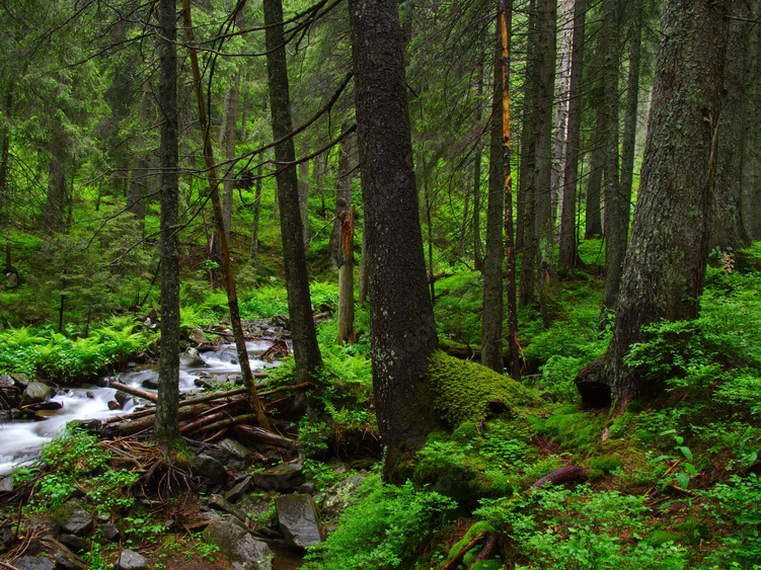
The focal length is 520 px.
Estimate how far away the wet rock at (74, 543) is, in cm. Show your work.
Endpoints: (57, 537), (90, 548)
Physical size ~ 41.8 cm
Apparent size = sqrt((90 - 57)**2 + (548 - 537)**2) = 35 px
Depth = focal length * physical size / apparent size = 520 * 41.8 / 35 = 621.0 cm
